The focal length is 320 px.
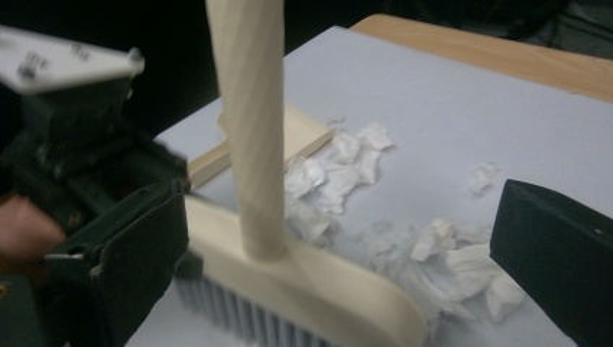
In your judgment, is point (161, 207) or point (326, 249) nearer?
point (161, 207)

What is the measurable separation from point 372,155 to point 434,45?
10.15 inches

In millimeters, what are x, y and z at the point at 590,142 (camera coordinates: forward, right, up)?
(277, 252, 27)

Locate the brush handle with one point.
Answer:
(249, 130)

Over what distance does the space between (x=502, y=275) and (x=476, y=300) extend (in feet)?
0.086

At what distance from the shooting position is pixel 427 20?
1.460 m

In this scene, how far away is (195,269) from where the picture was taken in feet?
0.551

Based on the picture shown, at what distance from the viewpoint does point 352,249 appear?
0.276 meters

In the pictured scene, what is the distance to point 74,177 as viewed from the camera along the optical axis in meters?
0.173

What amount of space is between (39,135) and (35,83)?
3.2 cm

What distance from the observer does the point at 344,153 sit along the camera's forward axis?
34.3cm

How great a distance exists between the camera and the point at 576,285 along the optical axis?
0.223 ft

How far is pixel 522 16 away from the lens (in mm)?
1393

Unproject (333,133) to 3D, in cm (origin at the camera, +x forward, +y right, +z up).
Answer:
(37.4, 3.2, 4.7)

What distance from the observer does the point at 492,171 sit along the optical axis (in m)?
0.285

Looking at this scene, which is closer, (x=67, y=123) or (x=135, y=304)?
(x=135, y=304)

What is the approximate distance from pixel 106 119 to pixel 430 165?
0.274m
